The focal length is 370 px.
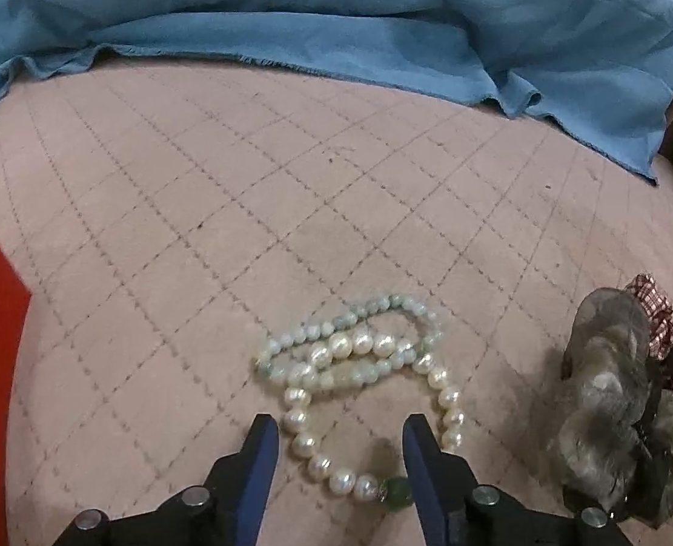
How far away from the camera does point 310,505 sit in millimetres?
105

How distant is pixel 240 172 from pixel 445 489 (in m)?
0.174

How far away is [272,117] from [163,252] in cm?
12.3

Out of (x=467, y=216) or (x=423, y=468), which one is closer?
(x=423, y=468)

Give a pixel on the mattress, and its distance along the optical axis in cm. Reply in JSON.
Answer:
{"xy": [224, 195], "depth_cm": 17.8}

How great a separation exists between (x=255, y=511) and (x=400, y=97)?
0.950ft

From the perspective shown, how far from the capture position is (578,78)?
330 millimetres

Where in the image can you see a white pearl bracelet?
(442, 401)

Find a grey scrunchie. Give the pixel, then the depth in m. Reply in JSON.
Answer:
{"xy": [612, 407], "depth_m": 0.095}

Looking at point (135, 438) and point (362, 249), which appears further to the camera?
point (362, 249)

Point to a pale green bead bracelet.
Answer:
[345, 325]

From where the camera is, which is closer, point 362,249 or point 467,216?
point 362,249

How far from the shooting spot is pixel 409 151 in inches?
8.93

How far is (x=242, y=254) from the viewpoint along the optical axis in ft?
0.522

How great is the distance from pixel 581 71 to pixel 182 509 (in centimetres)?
51.7

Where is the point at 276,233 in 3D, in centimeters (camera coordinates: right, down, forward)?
(-2.7, -1.8, 16.9)

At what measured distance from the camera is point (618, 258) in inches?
8.44

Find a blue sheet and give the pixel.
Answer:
(321, 2)

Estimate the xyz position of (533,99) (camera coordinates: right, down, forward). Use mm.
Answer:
(194, -182, 307)

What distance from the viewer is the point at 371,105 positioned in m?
0.256

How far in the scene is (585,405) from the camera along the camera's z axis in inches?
3.87

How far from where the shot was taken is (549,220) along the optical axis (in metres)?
0.217
